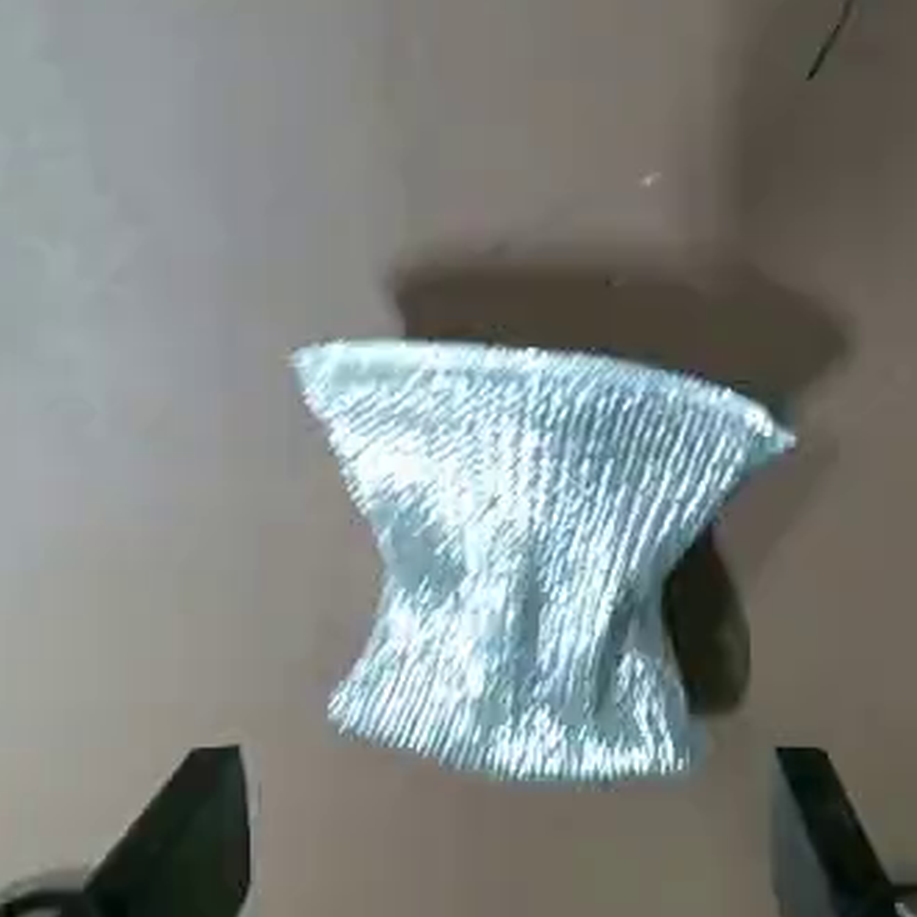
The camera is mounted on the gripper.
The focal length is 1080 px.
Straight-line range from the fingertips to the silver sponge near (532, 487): 6.6 cm.
